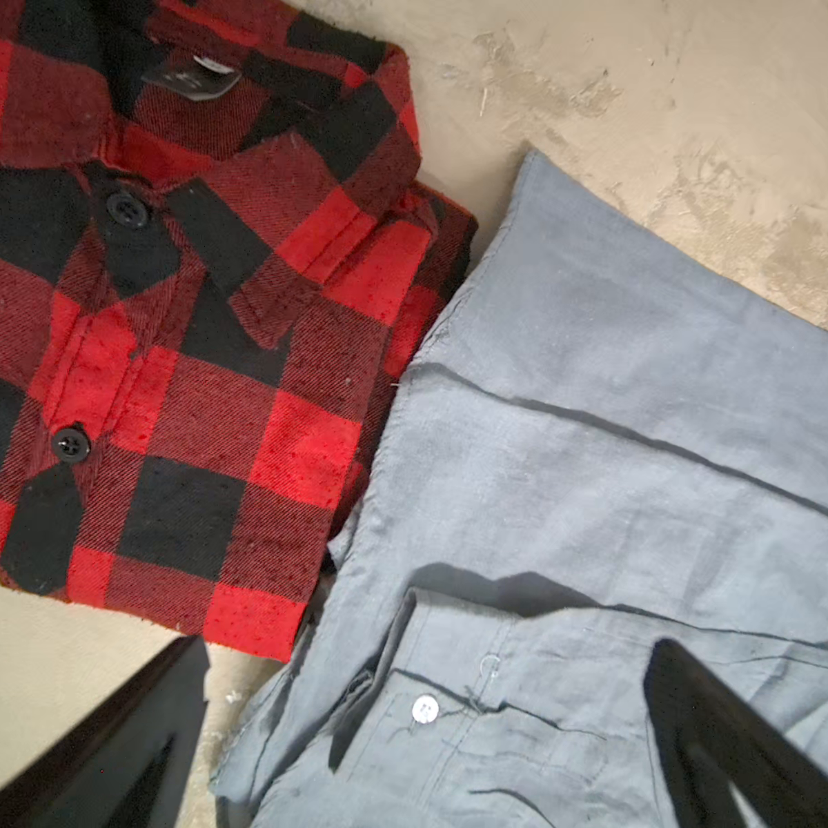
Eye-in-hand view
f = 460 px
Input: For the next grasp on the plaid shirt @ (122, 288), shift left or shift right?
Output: left
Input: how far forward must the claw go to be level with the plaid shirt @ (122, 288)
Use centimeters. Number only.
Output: 10.8
